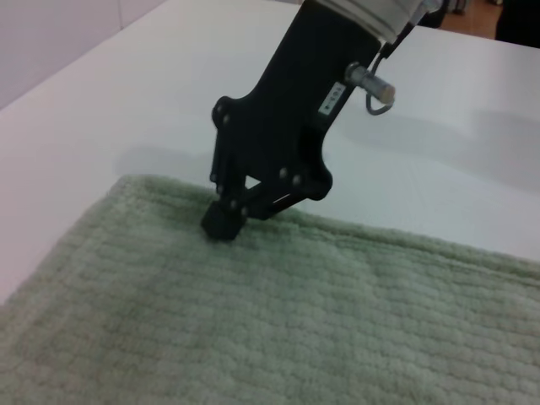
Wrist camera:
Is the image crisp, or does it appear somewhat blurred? Somewhat blurred
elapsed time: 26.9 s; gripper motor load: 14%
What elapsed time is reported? 26.9 s
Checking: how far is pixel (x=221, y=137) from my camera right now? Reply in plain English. In camera coordinates, pixel (x=221, y=137) has a depth of 29.1 centimetres.
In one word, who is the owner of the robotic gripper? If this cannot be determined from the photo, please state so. Unknown
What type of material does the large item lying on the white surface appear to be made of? Soft, textured fabric
